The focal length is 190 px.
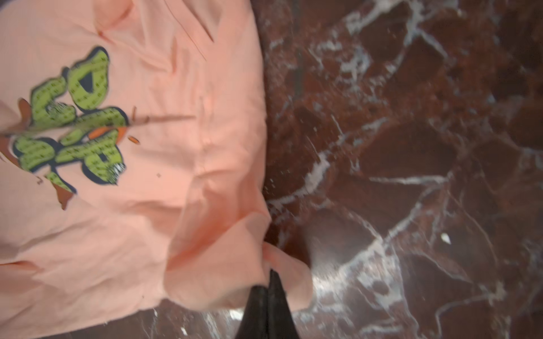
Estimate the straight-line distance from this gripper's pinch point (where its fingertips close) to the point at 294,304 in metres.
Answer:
0.08

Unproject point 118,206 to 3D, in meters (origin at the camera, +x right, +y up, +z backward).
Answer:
(-0.172, -0.039, -0.225)

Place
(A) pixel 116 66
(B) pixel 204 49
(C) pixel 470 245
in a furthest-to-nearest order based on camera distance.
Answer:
(A) pixel 116 66, (B) pixel 204 49, (C) pixel 470 245

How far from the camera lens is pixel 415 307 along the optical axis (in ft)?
0.53

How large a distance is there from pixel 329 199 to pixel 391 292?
0.299ft

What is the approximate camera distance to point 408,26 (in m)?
0.16

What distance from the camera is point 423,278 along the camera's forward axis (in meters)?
0.16

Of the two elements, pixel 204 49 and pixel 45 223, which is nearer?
pixel 204 49

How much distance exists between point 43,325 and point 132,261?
6.64 inches

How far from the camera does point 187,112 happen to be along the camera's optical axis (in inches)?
8.18

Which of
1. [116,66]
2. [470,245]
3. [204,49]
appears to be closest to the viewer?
[470,245]

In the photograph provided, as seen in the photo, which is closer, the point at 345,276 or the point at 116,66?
the point at 345,276

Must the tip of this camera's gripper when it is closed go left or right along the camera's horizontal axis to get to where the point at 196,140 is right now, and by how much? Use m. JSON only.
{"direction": "left", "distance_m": 0.071}

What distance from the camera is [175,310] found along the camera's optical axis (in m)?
0.22

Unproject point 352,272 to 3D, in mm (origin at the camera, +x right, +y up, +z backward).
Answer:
(80, -87, -175)

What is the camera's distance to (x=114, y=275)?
0.23 meters

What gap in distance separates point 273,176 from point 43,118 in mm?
316

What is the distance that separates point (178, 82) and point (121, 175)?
0.12m

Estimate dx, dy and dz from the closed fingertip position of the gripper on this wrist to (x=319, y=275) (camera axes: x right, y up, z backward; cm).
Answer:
(5.3, -4.2, -8.7)

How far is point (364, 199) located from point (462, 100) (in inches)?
4.22

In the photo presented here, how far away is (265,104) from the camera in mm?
190

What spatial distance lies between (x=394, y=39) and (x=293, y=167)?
0.449ft

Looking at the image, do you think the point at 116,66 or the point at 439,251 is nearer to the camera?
the point at 439,251

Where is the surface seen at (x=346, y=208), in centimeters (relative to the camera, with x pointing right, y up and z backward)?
(7.5, -3.3, -17.6)

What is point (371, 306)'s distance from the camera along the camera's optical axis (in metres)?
0.17

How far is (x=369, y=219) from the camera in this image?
0.563ft

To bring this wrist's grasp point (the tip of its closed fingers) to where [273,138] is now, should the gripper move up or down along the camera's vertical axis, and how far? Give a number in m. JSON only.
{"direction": "up", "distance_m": 0.081}
